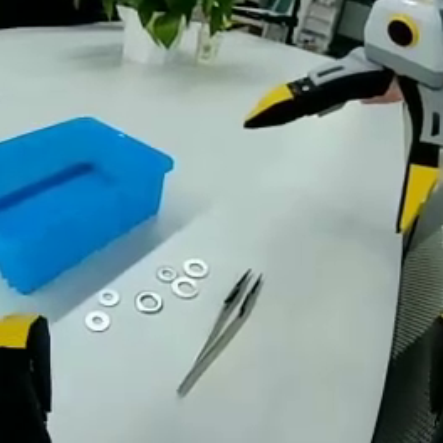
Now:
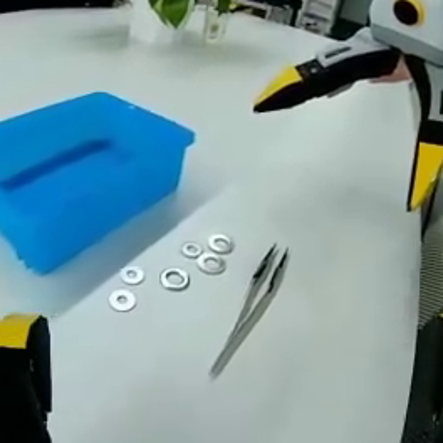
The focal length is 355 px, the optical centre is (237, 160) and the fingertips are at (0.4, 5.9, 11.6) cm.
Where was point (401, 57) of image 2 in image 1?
[394, 78]
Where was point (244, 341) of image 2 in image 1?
[212, 363]
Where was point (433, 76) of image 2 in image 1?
[426, 97]
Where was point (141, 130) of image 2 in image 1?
[124, 155]
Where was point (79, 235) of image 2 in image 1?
[61, 257]
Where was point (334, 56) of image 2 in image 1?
[327, 75]
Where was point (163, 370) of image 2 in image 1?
[136, 389]
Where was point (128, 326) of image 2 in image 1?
[103, 346]
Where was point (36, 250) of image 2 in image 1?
[18, 270]
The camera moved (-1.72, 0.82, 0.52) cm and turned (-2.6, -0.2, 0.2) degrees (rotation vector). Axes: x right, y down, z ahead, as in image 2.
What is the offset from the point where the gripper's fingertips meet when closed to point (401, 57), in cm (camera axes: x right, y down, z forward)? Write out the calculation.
In image 1: (394, 78)
Lens distortion: too large to triangulate
Depth by eye ≈ 27.1 cm
Right of the camera ≈ 14.0 cm
Down from the camera ≈ -8.8 cm
Offset = (right, down, depth) - fingertips = (14.0, -8.8, 27.1) - (0.4, 5.9, 11.6) = (13.6, -14.7, 15.5) cm
Would the fingertips close on that exact spot? no
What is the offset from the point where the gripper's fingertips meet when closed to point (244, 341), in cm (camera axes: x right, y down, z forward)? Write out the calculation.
In image 1: (212, 363)
Lens distortion: too large to triangulate
Depth by eye ≈ 18.7 cm
Right of the camera ≈ 0.4 cm
Down from the camera ≈ 10.5 cm
Offset = (right, down, depth) - fingertips = (0.4, 10.5, 18.7) - (0.4, 5.9, 11.6) = (0.0, 4.6, 7.1) cm
Would the fingertips close on that exact spot? no
